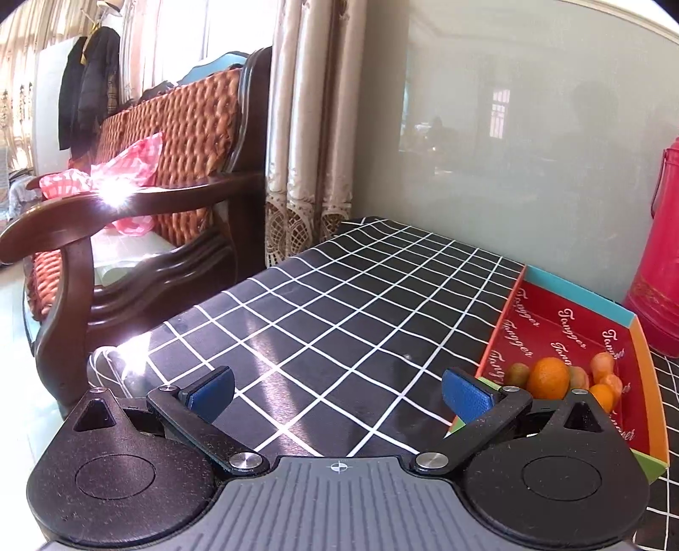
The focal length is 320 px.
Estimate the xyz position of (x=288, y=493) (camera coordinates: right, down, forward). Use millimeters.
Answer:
(-9, 38, 51)

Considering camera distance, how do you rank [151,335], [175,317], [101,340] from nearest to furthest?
[151,335]
[175,317]
[101,340]

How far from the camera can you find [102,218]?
39.4 cm

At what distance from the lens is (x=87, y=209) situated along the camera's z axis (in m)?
0.367

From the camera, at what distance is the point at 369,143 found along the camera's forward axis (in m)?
0.608

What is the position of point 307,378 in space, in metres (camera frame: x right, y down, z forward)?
(-0.024, 0.066, 0.236)

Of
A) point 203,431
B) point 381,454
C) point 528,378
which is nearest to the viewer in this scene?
point 203,431

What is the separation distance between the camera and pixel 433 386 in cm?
23.5

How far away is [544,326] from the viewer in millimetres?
315

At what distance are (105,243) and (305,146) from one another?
55.7cm

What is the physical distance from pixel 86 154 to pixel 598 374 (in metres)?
2.415

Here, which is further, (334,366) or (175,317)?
(175,317)

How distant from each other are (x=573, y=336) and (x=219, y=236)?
701 mm

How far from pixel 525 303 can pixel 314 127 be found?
45.2cm

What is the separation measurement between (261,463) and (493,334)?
0.626 feet

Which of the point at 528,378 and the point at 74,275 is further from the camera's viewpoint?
the point at 74,275

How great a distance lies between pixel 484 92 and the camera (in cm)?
43.6

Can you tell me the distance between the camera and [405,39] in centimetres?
47.1

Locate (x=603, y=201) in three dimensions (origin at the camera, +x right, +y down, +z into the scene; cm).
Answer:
(44.4, -15.2, 37.6)

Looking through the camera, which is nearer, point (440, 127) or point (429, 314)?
point (429, 314)

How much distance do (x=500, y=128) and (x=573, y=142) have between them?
134 mm

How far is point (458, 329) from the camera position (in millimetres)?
305

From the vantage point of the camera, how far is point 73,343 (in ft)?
1.356
